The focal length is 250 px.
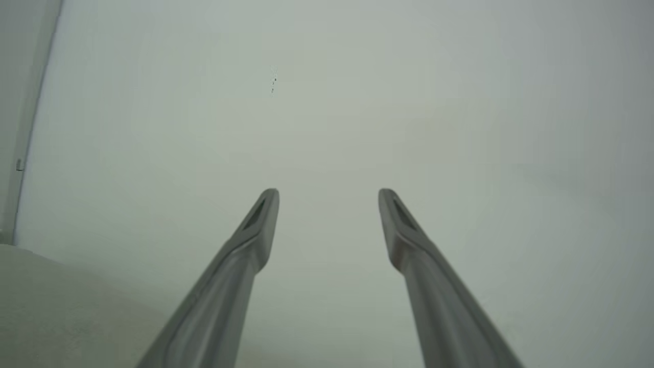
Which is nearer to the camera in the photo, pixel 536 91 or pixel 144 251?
pixel 536 91

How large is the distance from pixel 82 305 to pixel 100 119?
0.532 metres

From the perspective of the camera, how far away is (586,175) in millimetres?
491

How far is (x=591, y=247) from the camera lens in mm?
495

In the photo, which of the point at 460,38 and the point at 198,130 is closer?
the point at 460,38

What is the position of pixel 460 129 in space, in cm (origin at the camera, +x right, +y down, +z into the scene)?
(29.6, -11.5, 53.9)

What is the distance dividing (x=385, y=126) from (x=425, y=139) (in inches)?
3.65

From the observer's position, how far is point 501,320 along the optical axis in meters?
0.519

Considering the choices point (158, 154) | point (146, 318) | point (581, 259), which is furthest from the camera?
point (158, 154)

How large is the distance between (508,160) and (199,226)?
0.740 m

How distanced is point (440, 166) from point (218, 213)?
0.540 meters

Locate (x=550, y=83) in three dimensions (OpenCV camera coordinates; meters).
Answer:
(0.464, -0.204, 0.490)

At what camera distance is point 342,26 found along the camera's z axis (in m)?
0.580

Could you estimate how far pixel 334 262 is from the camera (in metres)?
0.577

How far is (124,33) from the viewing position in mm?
668

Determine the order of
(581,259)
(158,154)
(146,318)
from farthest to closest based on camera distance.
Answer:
(158,154), (581,259), (146,318)

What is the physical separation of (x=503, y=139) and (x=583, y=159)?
0.149 metres

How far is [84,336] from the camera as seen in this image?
33.2 centimetres

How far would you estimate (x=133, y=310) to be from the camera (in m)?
0.424

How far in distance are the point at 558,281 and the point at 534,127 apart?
1.092 feet

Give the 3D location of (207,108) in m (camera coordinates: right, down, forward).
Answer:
(-0.303, -0.188, 0.632)

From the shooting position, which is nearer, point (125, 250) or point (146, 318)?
point (146, 318)

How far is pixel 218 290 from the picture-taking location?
0.213ft
